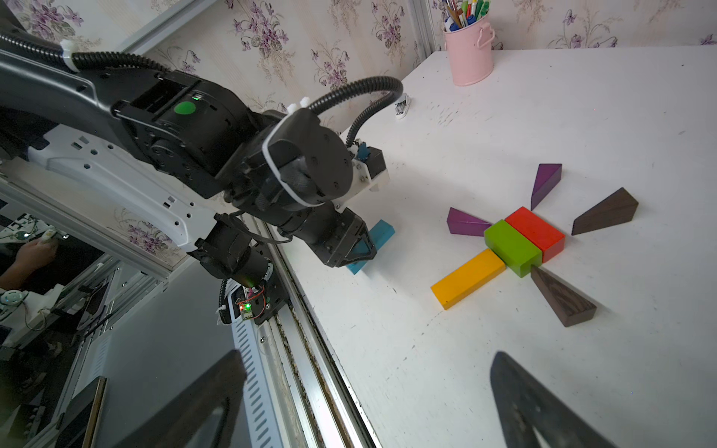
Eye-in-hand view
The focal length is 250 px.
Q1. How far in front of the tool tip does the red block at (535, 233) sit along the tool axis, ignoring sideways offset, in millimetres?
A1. 201 millimetres

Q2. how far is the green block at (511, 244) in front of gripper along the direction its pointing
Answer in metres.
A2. 0.200 metres

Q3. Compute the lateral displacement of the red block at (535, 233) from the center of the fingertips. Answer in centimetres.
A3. right: 20.5 centimetres

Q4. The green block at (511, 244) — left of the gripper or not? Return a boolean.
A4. false

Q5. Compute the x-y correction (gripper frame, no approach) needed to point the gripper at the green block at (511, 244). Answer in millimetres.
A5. right: 180 millimetres, down: 70 millimetres

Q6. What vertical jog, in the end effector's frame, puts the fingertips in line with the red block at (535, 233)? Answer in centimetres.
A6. down: 5.6 centimetres

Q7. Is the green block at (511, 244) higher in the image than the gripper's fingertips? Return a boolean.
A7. true

